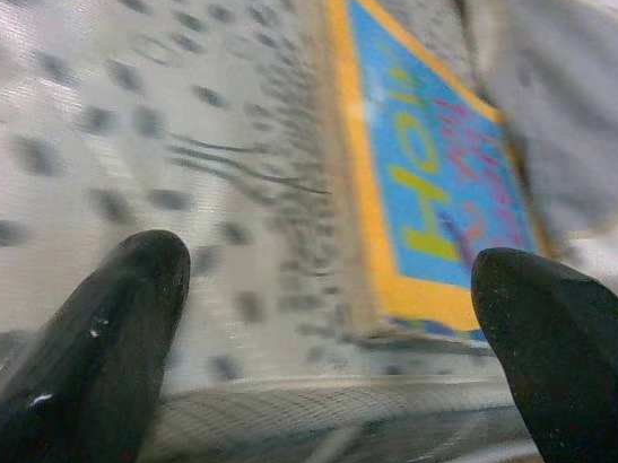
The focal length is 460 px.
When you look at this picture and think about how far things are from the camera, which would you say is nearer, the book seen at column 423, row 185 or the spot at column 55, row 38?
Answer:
The spot at column 55, row 38.
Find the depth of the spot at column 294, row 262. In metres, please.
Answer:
0.130 m.
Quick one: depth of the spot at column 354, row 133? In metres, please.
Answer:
0.170 m.
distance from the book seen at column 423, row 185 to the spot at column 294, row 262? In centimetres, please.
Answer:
8.6 cm.
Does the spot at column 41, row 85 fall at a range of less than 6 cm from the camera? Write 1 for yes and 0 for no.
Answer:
0
